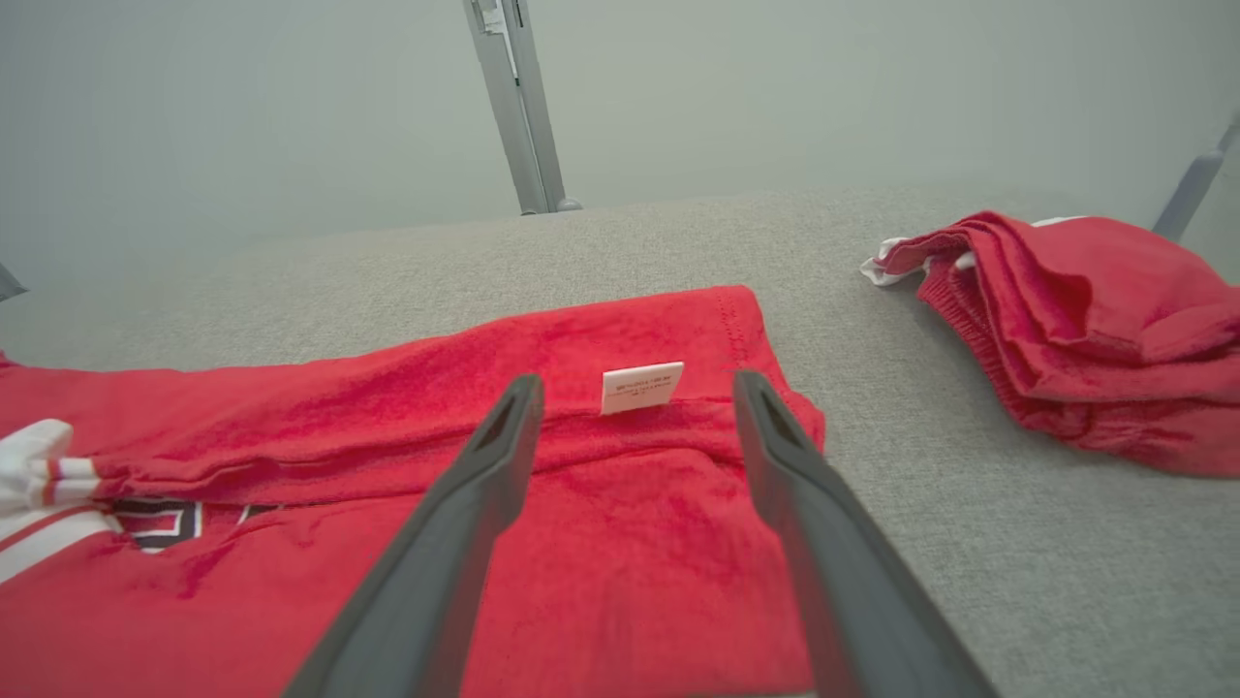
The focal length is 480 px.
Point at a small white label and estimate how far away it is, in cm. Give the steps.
Location: (642, 388)
Endpoints: (601, 394), (679, 381)
Apparent span = √((679 - 601)² + (394 - 381)²) = 79 px
Actual span ≈ 3.0 cm
Depth = focal length × actual span / apparent span = 480 × 3.0 / 79 = 18.2 cm
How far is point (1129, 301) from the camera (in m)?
0.17
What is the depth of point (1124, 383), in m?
0.15
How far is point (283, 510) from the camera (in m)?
0.18
